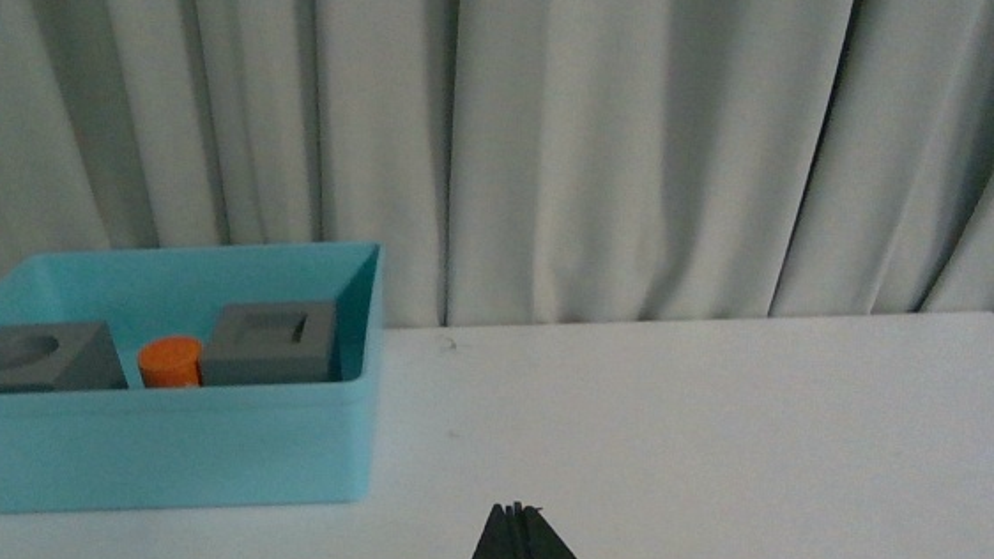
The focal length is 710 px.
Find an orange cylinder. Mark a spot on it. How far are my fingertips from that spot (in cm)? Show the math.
Where the fingertips would meet: at (484, 520), depth ≈ 10.0 cm
Orange cylinder: at (167, 361), depth ≈ 49.5 cm
Ahead = object depth - fingertip depth = 49.5 - 10.0 = 39.5 cm
Right of the fingertips ≈ -19.2 cm
Down from the fingertips ≈ -2.3 cm
Distance = sqrt(ahead^2 + right^2 + down^2) = sqrt(39.5^2 + (-19.2)^2 + (-2.3)^2) = 44.0 cm
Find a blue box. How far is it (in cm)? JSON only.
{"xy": [292, 443], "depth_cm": 45.3}
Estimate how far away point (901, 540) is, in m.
0.45
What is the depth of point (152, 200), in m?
0.61
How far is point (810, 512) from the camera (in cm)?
47.2
